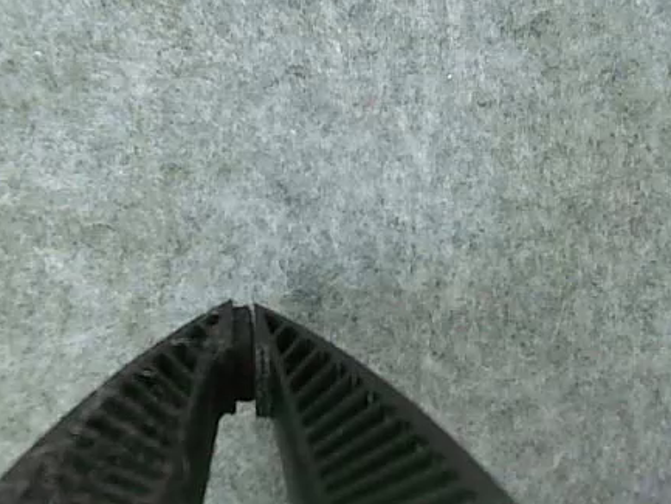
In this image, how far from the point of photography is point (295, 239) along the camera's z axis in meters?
0.14

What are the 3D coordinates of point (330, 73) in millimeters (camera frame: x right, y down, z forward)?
(-1, -39, 152)

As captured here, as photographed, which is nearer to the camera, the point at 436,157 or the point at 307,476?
the point at 307,476

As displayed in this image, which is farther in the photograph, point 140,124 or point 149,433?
point 140,124

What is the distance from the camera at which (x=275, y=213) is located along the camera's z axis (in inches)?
5.73

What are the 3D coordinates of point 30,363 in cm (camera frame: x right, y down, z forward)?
(-5.9, 2.2, 13.6)

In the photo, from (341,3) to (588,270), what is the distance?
3.09 inches

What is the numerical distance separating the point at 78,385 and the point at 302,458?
6.4 cm

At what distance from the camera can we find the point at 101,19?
0.15 metres

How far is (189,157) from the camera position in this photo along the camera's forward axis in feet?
0.48

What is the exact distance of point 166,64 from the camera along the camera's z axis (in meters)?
0.15

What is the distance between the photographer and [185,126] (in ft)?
0.48

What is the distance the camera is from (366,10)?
15.5 cm

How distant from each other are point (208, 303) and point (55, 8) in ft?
0.23

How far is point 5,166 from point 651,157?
0.14 meters

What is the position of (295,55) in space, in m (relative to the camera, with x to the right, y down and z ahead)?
(-0.009, -0.043, 0.152)

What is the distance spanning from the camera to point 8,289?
0.14m

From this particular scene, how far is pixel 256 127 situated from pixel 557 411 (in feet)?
0.28

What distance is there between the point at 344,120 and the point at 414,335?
0.05m

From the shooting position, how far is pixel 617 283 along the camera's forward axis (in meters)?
0.15

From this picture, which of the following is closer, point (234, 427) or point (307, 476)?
point (307, 476)
